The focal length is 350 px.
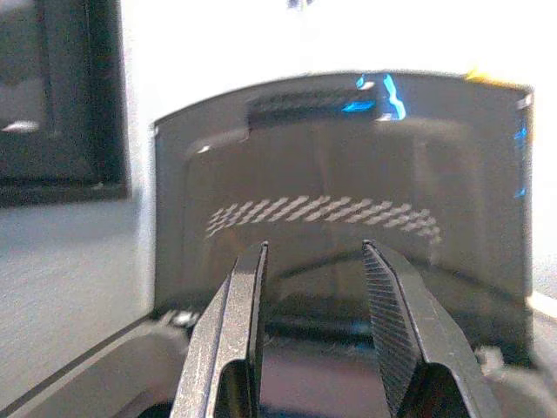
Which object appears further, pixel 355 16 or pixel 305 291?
pixel 355 16

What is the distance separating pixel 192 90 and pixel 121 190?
0.681ft

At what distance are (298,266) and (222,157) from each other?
15.8cm

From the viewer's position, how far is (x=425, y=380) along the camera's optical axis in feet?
0.227

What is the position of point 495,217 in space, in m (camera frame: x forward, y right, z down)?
(0.339, 0.209, 0.012)

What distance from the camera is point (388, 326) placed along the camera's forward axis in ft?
0.278

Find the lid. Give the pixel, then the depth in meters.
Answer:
(349, 174), 0.379 meters

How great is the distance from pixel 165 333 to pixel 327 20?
0.494m

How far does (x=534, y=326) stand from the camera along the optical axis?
0.354m

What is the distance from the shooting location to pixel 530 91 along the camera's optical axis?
327 millimetres

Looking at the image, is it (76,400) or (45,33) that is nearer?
(76,400)

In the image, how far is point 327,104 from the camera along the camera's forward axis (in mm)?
375

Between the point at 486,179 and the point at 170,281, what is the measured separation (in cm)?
37.5

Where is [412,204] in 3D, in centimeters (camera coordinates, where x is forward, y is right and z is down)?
(36.3, 13.8, -0.1)

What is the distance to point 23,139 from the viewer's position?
465 millimetres

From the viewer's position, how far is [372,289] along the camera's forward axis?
10.0 centimetres

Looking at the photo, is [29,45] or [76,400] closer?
[76,400]

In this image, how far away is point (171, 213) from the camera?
0.447 metres
